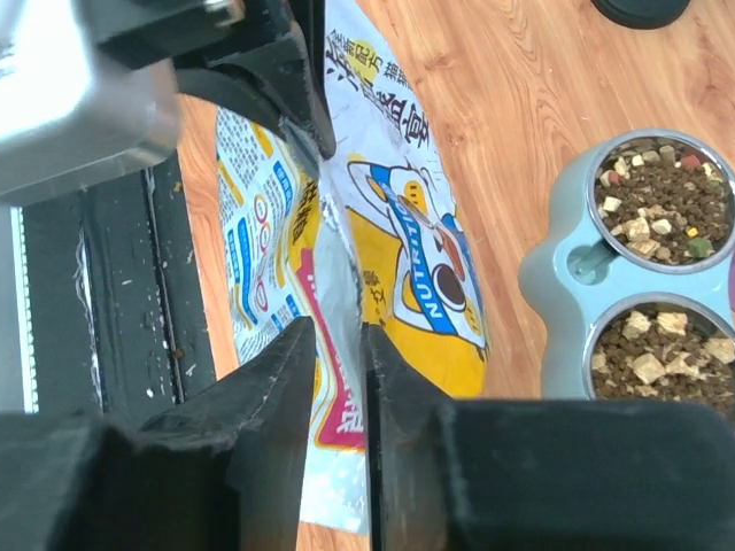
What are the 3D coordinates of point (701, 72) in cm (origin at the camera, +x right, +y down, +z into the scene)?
(35.0, -21.3, 52.0)

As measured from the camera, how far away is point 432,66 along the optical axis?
519mm

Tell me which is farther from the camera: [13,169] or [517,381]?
[517,381]

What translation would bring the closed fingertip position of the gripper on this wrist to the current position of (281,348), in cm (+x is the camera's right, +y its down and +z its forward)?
(-1.1, 0.1, -2.9)

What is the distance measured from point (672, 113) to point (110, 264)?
1.895 ft

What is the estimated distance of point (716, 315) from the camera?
0.395 meters

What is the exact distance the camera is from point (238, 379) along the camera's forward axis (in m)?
0.097

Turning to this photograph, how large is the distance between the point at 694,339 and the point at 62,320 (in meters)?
0.539

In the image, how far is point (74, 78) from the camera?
2.41 inches

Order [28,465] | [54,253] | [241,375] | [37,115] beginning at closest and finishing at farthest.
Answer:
[28,465] < [37,115] < [241,375] < [54,253]

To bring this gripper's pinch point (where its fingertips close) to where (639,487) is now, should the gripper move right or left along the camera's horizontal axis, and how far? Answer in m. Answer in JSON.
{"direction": "right", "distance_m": 0.027}

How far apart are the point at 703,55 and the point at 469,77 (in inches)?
9.94

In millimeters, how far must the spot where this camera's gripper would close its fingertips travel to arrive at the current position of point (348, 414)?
58

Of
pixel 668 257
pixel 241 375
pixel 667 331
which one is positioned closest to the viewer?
pixel 241 375

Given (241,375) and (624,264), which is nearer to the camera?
(241,375)

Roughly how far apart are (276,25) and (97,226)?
0.422 meters

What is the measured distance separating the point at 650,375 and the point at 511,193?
20.1 cm

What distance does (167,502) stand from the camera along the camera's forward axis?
4.8 cm

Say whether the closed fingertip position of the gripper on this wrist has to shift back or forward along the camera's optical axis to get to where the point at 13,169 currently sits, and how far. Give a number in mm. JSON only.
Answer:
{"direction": "back", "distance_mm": 78}

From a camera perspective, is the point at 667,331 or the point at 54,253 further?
the point at 54,253

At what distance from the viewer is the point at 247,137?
276 mm

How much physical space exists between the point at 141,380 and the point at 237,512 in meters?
0.405

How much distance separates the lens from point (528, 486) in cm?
3.1

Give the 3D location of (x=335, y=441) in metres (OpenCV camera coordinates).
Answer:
(-0.013, 0.066, 0.196)

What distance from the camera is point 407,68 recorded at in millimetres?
517

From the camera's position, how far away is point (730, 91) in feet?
1.688

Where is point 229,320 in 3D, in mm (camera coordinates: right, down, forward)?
(-126, 41, 444)
